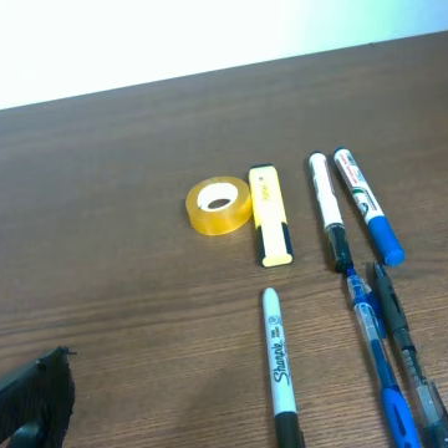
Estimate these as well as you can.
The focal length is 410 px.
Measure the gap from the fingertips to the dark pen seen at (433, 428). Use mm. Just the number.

154

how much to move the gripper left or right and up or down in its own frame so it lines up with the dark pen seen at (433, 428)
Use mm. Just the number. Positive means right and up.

(82, -109)

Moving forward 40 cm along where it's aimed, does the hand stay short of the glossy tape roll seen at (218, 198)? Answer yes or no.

no

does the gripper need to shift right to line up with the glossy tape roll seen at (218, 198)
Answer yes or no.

no

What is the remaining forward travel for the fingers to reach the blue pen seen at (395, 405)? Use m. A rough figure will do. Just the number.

0.08

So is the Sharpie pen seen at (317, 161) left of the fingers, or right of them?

right

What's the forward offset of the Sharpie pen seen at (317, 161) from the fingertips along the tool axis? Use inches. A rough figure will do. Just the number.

11

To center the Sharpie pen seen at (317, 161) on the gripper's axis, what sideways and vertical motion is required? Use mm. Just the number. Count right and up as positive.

(40, -30)

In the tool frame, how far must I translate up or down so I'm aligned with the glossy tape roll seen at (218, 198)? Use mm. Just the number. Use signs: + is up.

-55

